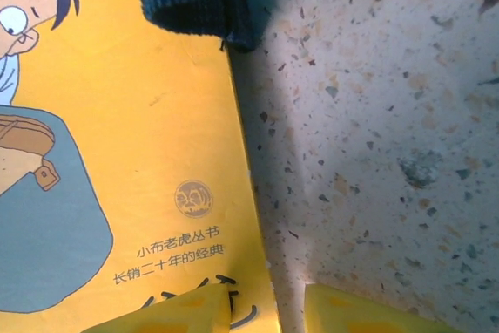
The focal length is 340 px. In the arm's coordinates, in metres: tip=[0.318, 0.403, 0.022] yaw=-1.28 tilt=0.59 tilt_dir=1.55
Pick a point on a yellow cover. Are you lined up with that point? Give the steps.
Yellow cover: pixel (111, 179)
Going straight down, the gripper lands at: (277, 288)
Error right in the image ≈ -0.043 m
Error up in the image ≈ 0.032 m
Image right, in the arm's axes = (cos(yaw), sin(yaw)) = (cos(-1.28), sin(-1.28)) = (0.287, -0.958)
Image up, in the arm's axes = (-sin(yaw), cos(yaw)) = (0.958, 0.287)
Move = error right · image right + error up · image up = -0.043 · (0.287, -0.958) + 0.032 · (0.958, 0.287) = (0.018, 0.050) m
Target = tip + move = (0.318, 0.403) + (0.018, 0.050) = (0.336, 0.453) m
Length of the move = √(0.018² + 0.050²) = 0.053 m
Lined up (within 0.02 m)? 0.053 ≥ 0.02, so no
